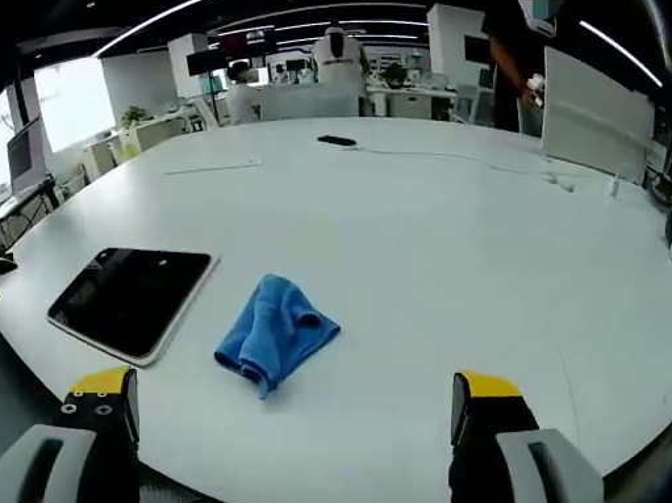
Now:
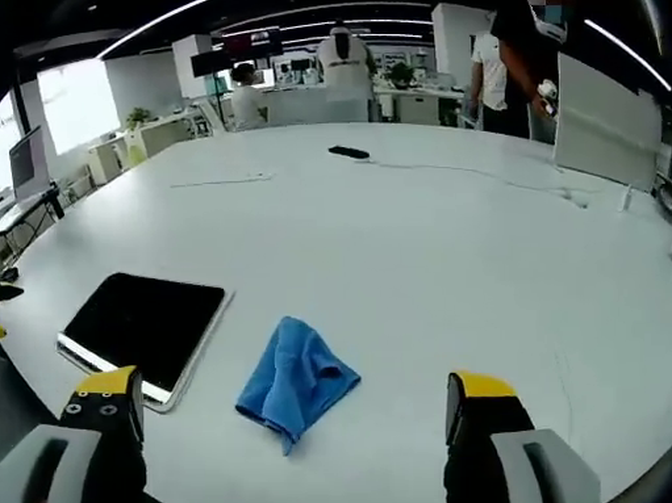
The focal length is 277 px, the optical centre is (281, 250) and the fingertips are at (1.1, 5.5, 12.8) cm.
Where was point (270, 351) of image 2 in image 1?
[250, 304]
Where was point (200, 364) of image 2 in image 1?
[183, 321]
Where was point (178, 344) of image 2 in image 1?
[162, 304]
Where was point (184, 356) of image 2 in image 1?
[168, 314]
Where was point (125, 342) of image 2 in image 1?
[113, 306]
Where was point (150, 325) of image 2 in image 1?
[137, 289]
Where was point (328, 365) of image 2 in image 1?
[306, 313]
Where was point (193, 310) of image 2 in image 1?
[180, 274]
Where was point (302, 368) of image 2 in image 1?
[281, 317]
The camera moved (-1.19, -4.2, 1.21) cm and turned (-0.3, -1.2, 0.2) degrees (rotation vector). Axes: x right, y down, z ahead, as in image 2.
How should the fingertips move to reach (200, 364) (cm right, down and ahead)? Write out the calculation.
In image 1: (183, 321)
Lens distortion: too large to triangulate
Estimated depth ≈ 24.3 cm
Right of the camera ≈ -7.8 cm
Down from the camera ≈ 11.0 cm
From the fingertips = (right, down, depth) − fingertips = (-7.8, 11.0, 24.3) − (1.1, 5.5, 12.8) = (-8.9, 5.5, 11.5) cm
Between the fingers? no
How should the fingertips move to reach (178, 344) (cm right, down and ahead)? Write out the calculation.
In image 1: (162, 304)
Lens distortion: too large to triangulate
Estimated depth ≈ 26.1 cm
Right of the camera ≈ -10.7 cm
Down from the camera ≈ 9.8 cm
From the fingertips = (right, down, depth) − fingertips = (-10.7, 9.8, 26.1) − (1.1, 5.5, 12.8) = (-11.8, 4.3, 13.3) cm
Between the fingers? no
